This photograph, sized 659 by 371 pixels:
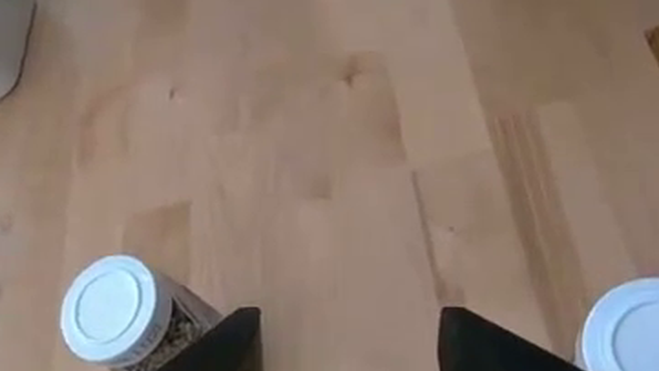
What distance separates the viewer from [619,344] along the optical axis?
0.566ft

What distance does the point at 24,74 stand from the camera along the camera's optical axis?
48.5 centimetres

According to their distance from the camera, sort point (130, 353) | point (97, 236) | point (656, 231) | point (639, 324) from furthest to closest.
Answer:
1. point (97, 236)
2. point (656, 231)
3. point (130, 353)
4. point (639, 324)

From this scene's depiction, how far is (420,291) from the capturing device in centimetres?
30.8

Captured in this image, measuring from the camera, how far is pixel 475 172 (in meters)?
0.334

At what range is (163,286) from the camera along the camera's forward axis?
23.3 centimetres

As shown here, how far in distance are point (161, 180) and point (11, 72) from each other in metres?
0.188

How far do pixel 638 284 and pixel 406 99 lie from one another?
212mm

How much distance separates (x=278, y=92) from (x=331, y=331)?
170 millimetres

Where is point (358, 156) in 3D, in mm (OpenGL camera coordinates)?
(17, 17, -359)

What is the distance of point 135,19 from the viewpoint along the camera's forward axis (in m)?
0.478

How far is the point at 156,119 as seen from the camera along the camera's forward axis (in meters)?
0.419

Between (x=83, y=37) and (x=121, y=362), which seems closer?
(x=121, y=362)

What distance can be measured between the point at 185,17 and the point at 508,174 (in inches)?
10.93

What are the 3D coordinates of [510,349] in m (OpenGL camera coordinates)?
(0.026, -0.024, -0.086)

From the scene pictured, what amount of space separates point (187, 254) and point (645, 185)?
25.4 cm

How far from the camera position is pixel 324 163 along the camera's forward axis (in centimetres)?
36.3

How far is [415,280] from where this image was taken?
0.311 metres

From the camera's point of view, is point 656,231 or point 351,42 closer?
point 656,231

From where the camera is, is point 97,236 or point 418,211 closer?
point 418,211

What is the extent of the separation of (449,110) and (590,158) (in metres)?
0.082

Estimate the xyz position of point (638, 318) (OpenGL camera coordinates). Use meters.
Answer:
(0.090, -0.039, -0.175)

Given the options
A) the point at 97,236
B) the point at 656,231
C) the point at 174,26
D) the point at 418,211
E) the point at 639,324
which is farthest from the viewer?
the point at 174,26
